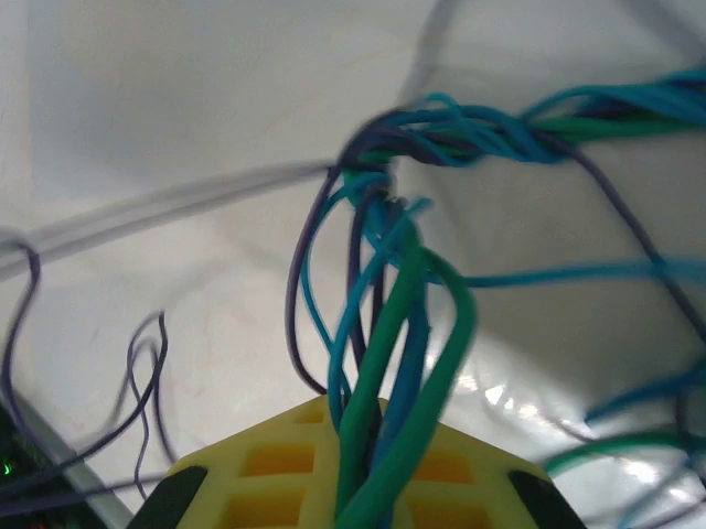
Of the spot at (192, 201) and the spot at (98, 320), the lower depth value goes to the spot at (192, 201).
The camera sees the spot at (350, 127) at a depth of 5.0 in.
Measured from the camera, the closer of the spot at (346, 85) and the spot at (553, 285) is the spot at (553, 285).
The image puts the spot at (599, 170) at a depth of 3.7 in.
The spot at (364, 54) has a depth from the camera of 4.7 in.
